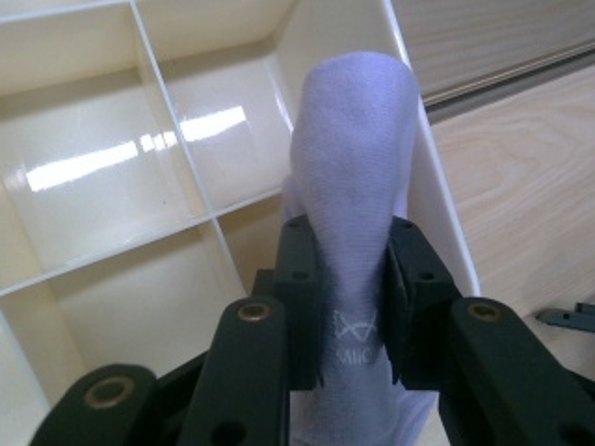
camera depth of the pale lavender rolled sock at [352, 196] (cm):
8.4
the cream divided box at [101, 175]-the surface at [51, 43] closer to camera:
surface at [51, 43]
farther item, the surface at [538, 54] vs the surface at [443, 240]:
surface at [538, 54]
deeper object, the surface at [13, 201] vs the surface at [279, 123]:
surface at [279, 123]
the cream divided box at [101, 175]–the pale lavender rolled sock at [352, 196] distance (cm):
10.8
